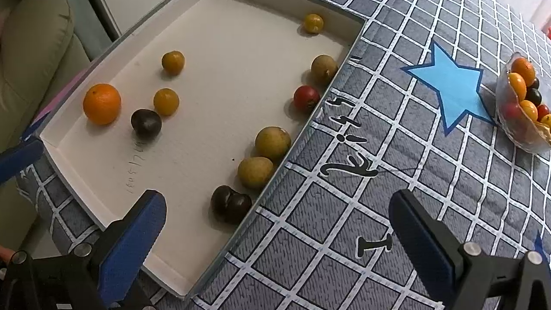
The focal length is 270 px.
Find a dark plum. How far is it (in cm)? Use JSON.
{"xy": [230, 203], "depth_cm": 17.0}
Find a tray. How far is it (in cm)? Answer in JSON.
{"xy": [179, 280], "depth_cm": 15.6}
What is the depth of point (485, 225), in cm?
17.5
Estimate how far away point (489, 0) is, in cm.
36.9
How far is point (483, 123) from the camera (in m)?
0.23
